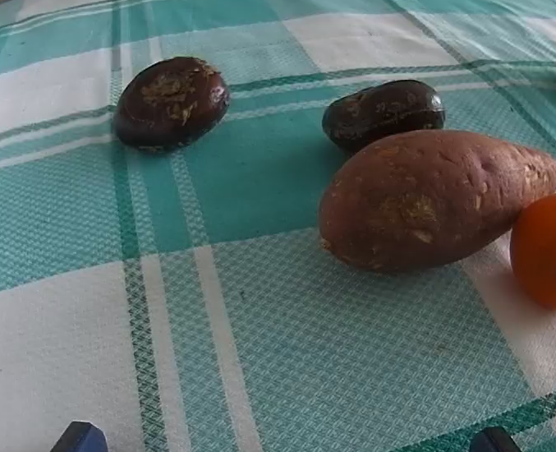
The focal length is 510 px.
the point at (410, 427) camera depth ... 4.5 inches
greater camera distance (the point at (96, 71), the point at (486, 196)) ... the point at (96, 71)
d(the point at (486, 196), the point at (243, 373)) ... 3.1 inches
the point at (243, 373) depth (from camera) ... 4.9 inches
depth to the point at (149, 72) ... 7.6 inches
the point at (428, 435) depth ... 4.4 inches
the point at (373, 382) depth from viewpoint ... 4.8 inches
